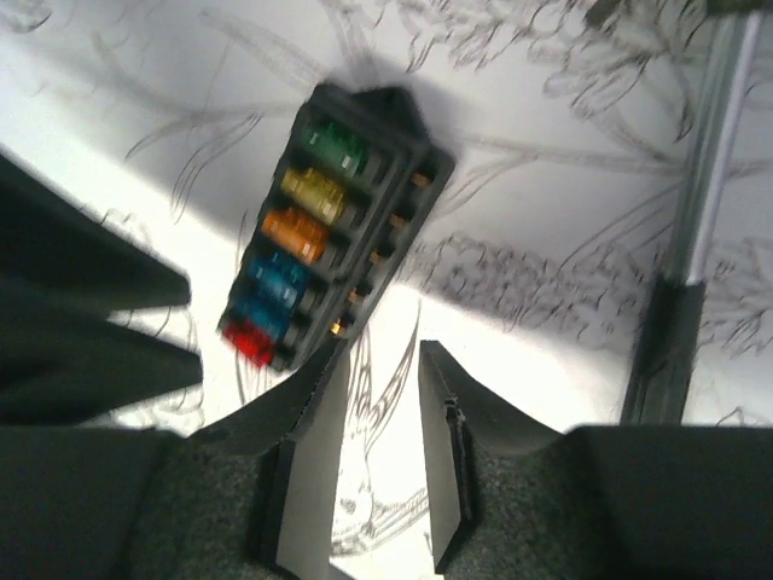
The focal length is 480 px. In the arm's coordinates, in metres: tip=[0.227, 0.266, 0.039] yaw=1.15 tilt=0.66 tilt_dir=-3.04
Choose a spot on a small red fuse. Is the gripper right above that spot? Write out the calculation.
Small red fuse: at (250, 341)
Where the gripper would land: (407, 315)
Offset right in the image ≈ -0.044 m
Offset up in the image ≈ -0.003 m
Image right, in the arm's axes = (cos(yaw), sin(yaw)) = (cos(1.15), sin(1.15)) = (0.408, 0.913)
Image up, in the arm's axes = (-sin(yaw), cos(yaw)) = (-0.913, 0.408)
Move = offset right × image right + offset up × image up = -0.044 × (0.408, 0.913) + (-0.003) × (-0.913, 0.408) = (-0.015, -0.041) m
Goal = tip + move = (0.227, 0.266) + (-0.015, -0.041) = (0.212, 0.225) m
Length of the move = √((-0.015)² + (-0.041)²) = 0.044 m
Lined up (within 0.02 m)? 0.044 ≥ 0.02, so no
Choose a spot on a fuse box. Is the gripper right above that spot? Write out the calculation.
Fuse box: at (360, 175)
Where the gripper would land: (407, 315)
Offset right in the image ≈ -0.003 m
Offset up in the image ≈ 0.053 m
Image right, in the arm's axes = (cos(yaw), sin(yaw)) = (cos(1.15), sin(1.15)) = (0.408, 0.913)
Image up, in the arm's axes = (-sin(yaw), cos(yaw)) = (-0.913, 0.408)
Move = offset right × image right + offset up × image up = -0.003 × (0.408, 0.913) + 0.053 × (-0.913, 0.408) = (-0.050, 0.019) m
Goal = tip + move = (0.227, 0.266) + (-0.050, 0.019) = (0.177, 0.285) m
Length of the move = √((-0.050)² + 0.019²) = 0.053 m
Lined up (within 0.02 m)? 0.053 ≥ 0.02, so no
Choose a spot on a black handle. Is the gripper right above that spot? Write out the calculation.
Black handle: at (658, 386)
Where the gripper would land: (407, 315)
Offset right in the image ≈ 0.084 m
Offset up in the image ≈ -0.007 m
Image right, in the arm's axes = (cos(yaw), sin(yaw)) = (cos(1.15), sin(1.15)) = (0.408, 0.913)
Image up, in the arm's axes = (-sin(yaw), cos(yaw)) = (-0.913, 0.408)
Move = offset right × image right + offset up × image up = 0.084 × (0.408, 0.913) + (-0.007) × (-0.913, 0.408) = (0.041, 0.074) m
Goal = tip + move = (0.227, 0.266) + (0.041, 0.074) = (0.268, 0.340) m
Length of the move = √(0.041² + 0.074²) = 0.085 m
Lined up (within 0.02 m)? 0.085 ≥ 0.02, so no
